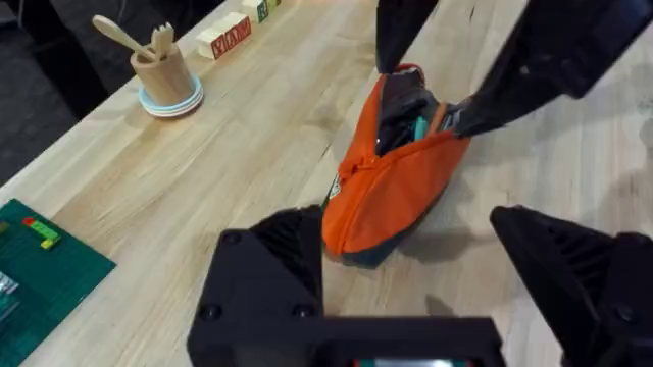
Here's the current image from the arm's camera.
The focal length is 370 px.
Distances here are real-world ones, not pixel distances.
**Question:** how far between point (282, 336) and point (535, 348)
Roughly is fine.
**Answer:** 303mm

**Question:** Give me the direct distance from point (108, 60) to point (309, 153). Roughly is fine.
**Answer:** 2060mm

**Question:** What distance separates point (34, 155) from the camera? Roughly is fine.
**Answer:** 1639mm

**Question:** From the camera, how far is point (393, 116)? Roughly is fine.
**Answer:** 432mm

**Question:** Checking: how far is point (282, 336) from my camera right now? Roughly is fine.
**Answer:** 95mm

